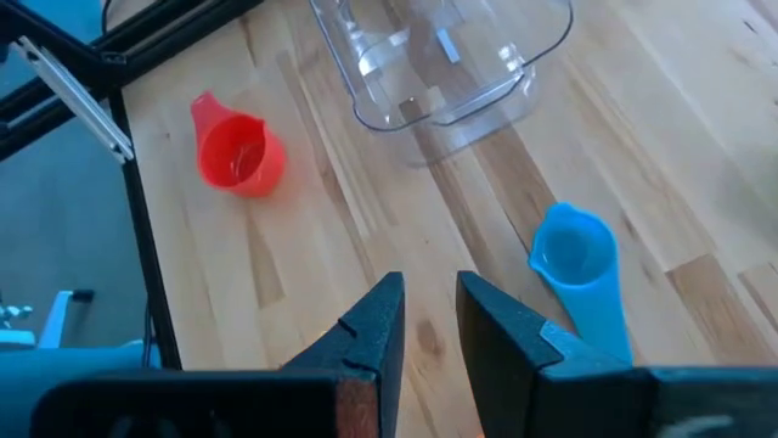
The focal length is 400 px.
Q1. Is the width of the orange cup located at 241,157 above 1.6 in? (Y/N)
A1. Y

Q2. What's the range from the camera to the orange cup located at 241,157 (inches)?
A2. 17.2 in

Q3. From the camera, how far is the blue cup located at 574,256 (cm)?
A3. 31.9 cm

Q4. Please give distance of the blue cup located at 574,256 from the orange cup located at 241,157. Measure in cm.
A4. 35.3 cm

